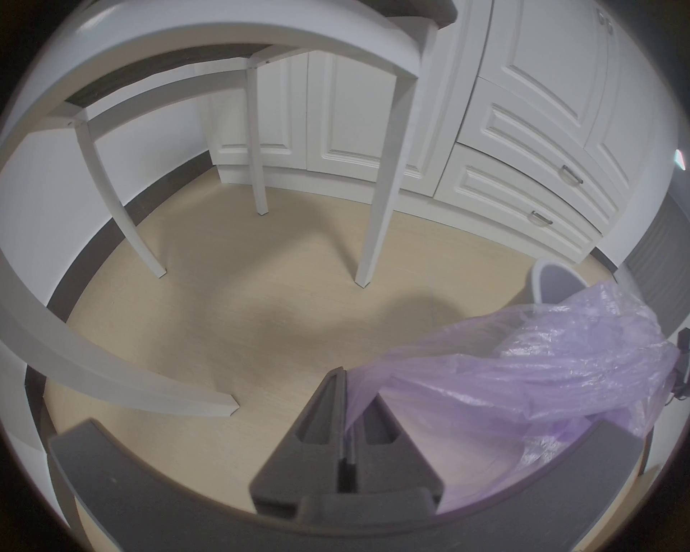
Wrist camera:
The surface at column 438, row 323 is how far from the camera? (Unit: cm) about 34.9 centimetres
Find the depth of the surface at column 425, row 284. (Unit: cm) about 41.0 centimetres
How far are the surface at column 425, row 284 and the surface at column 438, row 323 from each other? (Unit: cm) about 10.0 centimetres
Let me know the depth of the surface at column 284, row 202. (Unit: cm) about 56.0 centimetres
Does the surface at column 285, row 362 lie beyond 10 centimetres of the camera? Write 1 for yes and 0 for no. 1
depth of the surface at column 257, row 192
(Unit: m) about 0.455 metres
